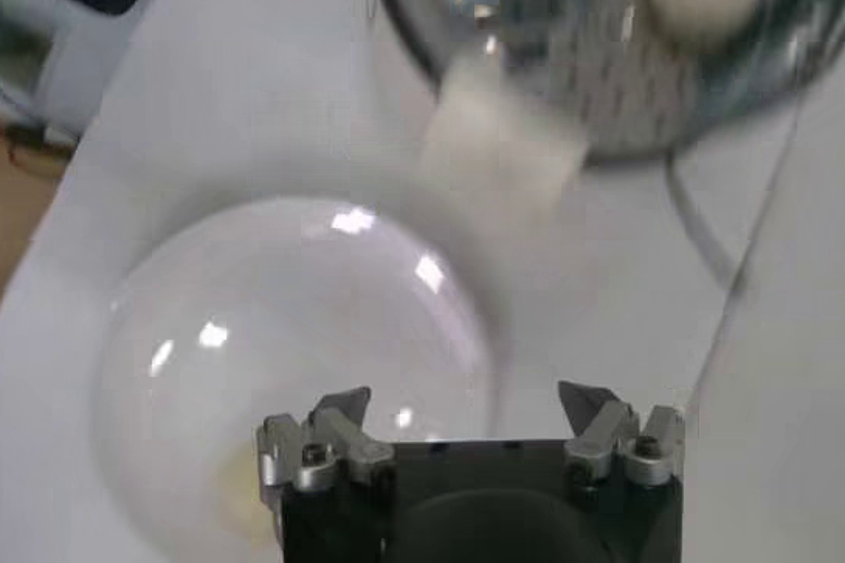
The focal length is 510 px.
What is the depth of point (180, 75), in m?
0.411
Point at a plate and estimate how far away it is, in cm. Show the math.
Pixel: (292, 304)
Opposite edges: (103, 471), (448, 266)
Apparent size = sqrt((448 - 103)^2 + (471 - 266)^2) = 401 px
Physical size ≈ 31.3 cm
Depth = focal length * physical size / apparent size = 510 * 31.3 / 401 = 39.8 cm
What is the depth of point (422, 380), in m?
0.448
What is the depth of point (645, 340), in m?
0.500
